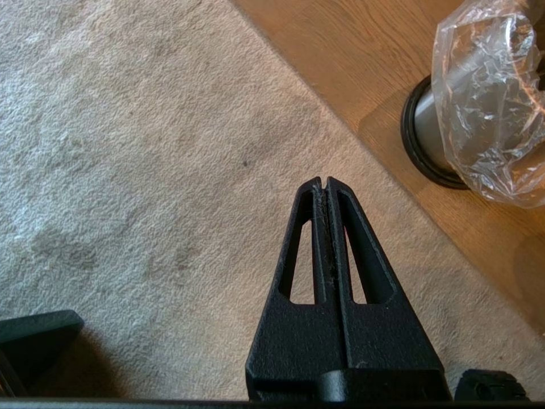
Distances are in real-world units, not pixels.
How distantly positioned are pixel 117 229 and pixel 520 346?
750 mm

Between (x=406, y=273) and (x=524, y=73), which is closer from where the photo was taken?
(x=524, y=73)

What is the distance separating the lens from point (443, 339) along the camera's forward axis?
63.8 centimetres

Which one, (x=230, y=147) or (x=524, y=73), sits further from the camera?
(x=230, y=147)

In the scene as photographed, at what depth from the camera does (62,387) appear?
0.65 m

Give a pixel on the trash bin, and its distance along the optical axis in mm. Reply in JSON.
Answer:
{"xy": [501, 125], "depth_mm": 390}

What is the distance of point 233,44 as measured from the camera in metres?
0.71

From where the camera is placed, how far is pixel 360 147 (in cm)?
68.4

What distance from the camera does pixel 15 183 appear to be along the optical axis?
69.2 cm

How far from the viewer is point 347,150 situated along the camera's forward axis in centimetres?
68.3

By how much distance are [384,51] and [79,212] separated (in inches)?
25.16

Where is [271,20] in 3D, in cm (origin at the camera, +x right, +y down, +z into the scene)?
(-0.2, -35.4, 71.9)

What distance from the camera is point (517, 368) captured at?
630 millimetres

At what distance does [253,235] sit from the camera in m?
0.67

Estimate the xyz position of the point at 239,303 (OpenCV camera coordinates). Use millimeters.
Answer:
(-57, 174, 653)

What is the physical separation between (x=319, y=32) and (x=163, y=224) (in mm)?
465

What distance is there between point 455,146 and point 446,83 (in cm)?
7.8
